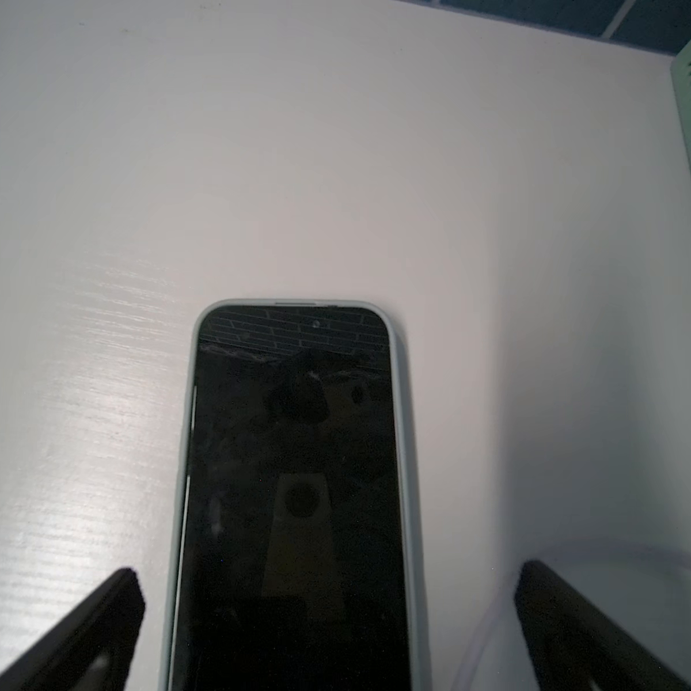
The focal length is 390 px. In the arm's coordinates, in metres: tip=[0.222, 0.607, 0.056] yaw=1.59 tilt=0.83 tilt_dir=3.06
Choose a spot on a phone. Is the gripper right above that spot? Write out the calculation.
Phone: pixel (292, 603)
Going straight down, the gripper lands at: (306, 560)
Gap right in the image ~ -0.004 m
Gap up in the image ~ -0.011 m
Image right, in the arm's axes = (cos(yaw), sin(yaw)) = (cos(1.59), sin(1.59)) = (-0.019, 1.000)
Image up, in the arm's axes = (-sin(yaw), cos(yaw)) = (-1.000, -0.019)
Move = gap right * image right + gap up * image up = -0.004 * (-0.019, 1.000) + (-0.011) * (-1.000, -0.019) = (0.011, -0.004) m
Goal = tip + move = (0.222, 0.607) + (0.011, -0.004) = (0.233, 0.603) m
Distance to move = sqrt(0.011**2 + (-0.004)**2) = 0.012 m
Lined up (within 0.02 m)? 0.012 < 0.02, so yes
